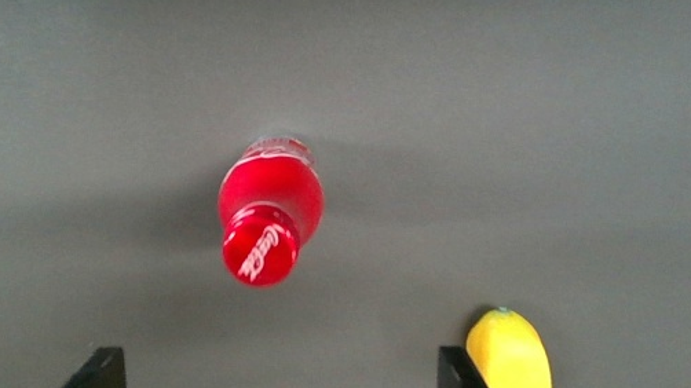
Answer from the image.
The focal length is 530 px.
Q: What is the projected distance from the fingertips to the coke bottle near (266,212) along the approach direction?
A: 4.8 cm.
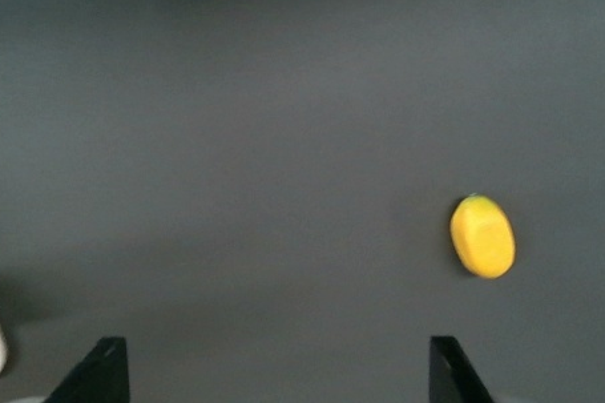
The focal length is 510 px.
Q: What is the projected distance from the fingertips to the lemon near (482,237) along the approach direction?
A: 32.5 cm.
